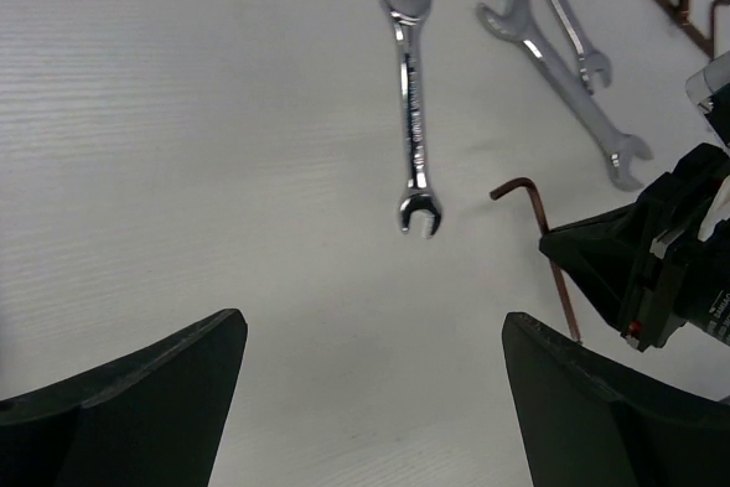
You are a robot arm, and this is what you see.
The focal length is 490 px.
Operator: Lateral shift needed to align the end effector with the small wrench at (x=516, y=27)? Round it.
Robot: Laterally, the small wrench at (x=516, y=27) lies away from the gripper tips by 10cm right.
Operator: Estimate the straight-line distance from the gripper tips to the silver wrench at (x=593, y=62). Round it.
Robot: The distance separating the silver wrench at (x=593, y=62) from the fingertips is 35cm.
Operator: Along the viewing direction, how far away is the small wrench at (x=516, y=27)? Round it.
Robot: The z-distance from the camera to the small wrench at (x=516, y=27) is 36cm.
